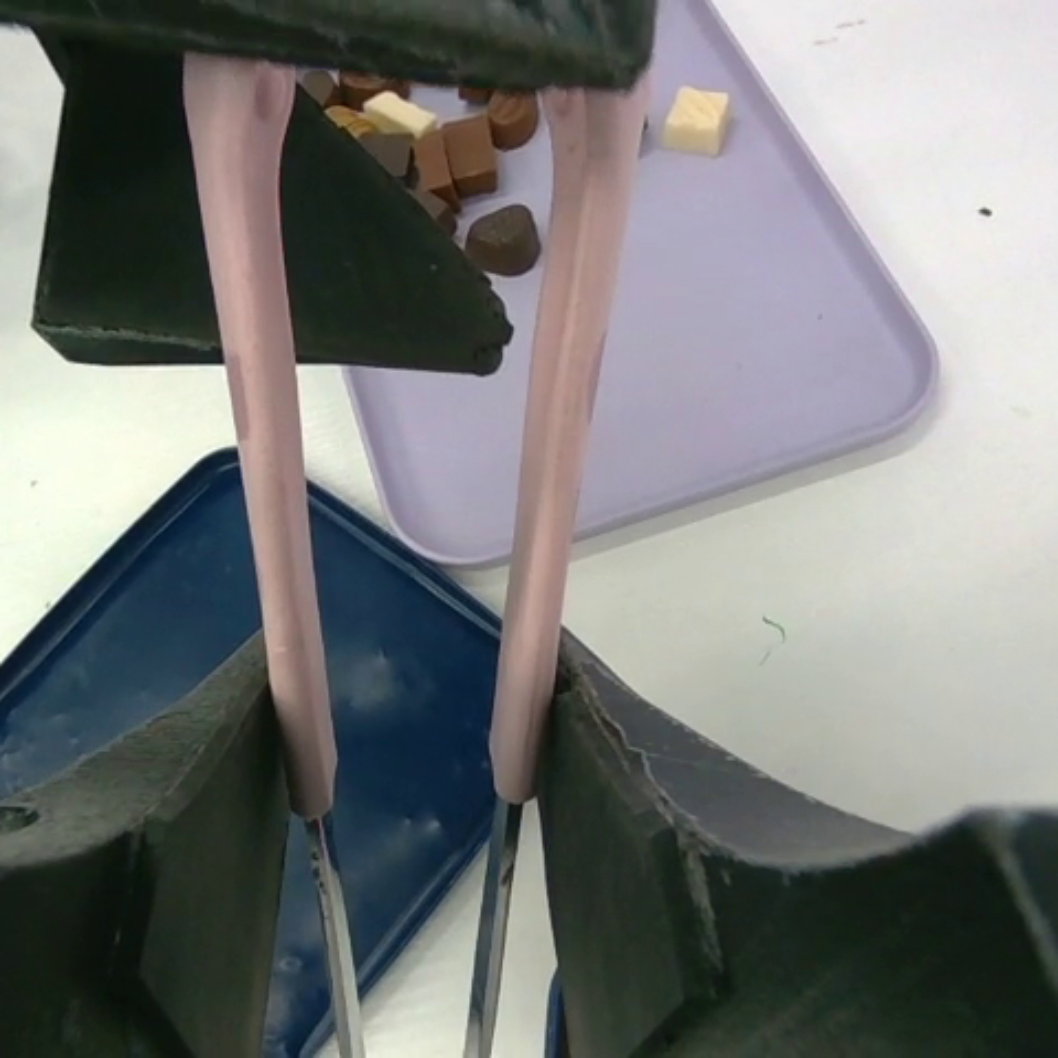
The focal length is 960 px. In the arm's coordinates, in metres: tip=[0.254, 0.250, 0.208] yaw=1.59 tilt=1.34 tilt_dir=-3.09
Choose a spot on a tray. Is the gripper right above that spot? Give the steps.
Tray: pixel (144, 627)
Going straight down, the gripper lands at: (412, 639)
Error right in the picture ≈ -0.139 m
Error up in the picture ≈ 0.082 m
Picture right, in the arm's axes = (cos(yaw), sin(yaw)) = (cos(1.59), sin(1.59)) = (-0.019, 1.000)
Picture up, in the arm's axes = (-sin(yaw), cos(yaw)) = (-1.000, -0.019)
Move = error right · picture right + error up · picture up = -0.139 · (-0.019, 1.000) + 0.082 · (-1.000, -0.019) = (-0.079, -0.141) m
New position = tip + move = (0.254, 0.250) + (-0.079, -0.141) = (0.175, 0.109) m
Distance to move = √((-0.079)² + (-0.141)²) = 0.162 m
Lined up (within 0.02 m)? 0.162 ≥ 0.02, so no
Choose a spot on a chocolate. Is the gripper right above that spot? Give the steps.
Chocolate: pixel (501, 236)
Going straight down, the gripper lands at: (412, 639)
Error right in the picture ≈ 0.010 m
Error up in the picture ≈ 0.246 m
Picture right, in the arm's axes = (cos(yaw), sin(yaw)) = (cos(1.59), sin(1.59)) = (-0.019, 1.000)
Picture up, in the arm's axes = (-sin(yaw), cos(yaw)) = (-1.000, -0.019)
Move = error right · picture right + error up · picture up = 0.010 · (-0.019, 1.000) + 0.246 · (-1.000, -0.019) = (-0.246, 0.005) m
New position = tip + move = (0.254, 0.250) + (-0.246, 0.005) = (0.008, 0.255) m
Distance to move = √((-0.246)² + 0.005²) = 0.246 m
Lined up (within 0.02 m)? 0.246 ≥ 0.02, so no
